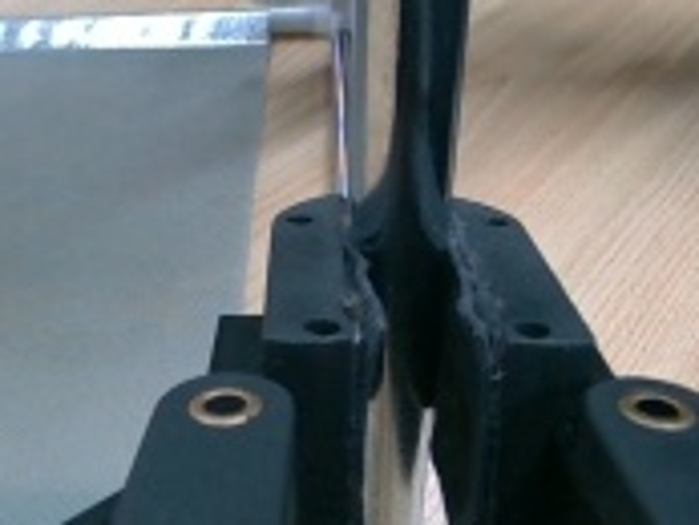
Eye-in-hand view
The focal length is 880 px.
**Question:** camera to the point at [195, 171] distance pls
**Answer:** The camera is 0.271 meters from the point at [195, 171].

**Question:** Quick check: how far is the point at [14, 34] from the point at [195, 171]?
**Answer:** My estimate is 0.138 meters.

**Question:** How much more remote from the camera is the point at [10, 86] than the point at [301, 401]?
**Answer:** 0.239 meters farther.

